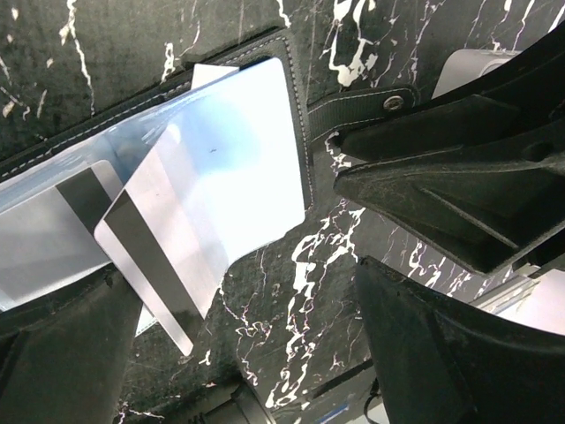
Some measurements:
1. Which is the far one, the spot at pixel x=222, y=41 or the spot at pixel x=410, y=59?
The spot at pixel x=410, y=59
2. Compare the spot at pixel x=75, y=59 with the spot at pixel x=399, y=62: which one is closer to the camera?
The spot at pixel x=75, y=59
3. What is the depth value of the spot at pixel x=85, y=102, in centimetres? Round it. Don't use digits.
Twelve centimetres
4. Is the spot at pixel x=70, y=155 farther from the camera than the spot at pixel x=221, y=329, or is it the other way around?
The spot at pixel x=221, y=329
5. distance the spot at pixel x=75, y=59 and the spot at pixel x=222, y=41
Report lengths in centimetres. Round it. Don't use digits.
Five centimetres
